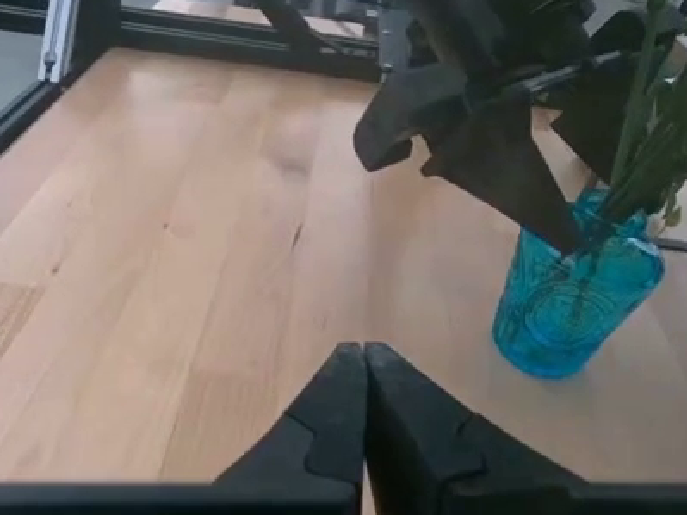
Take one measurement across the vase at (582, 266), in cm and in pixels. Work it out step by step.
Physical size ≈ 9.9 cm
Opposite edges: (501, 354), (630, 215)
Size in pixels = √((630 − 501)² + (354 − 215)²) = 190 px
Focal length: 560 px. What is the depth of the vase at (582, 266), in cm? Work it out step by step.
Depth = focal length × physical size / size in pixels = 560 × 9.9 / 190 = 29.2 cm
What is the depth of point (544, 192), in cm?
25.2
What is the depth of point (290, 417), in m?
0.074
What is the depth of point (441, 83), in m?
0.229
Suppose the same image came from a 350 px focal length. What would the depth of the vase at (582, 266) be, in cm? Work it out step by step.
Depth = focal length × physical size / size in pixels = 350 × 9.9 / 190 = 18.2 cm
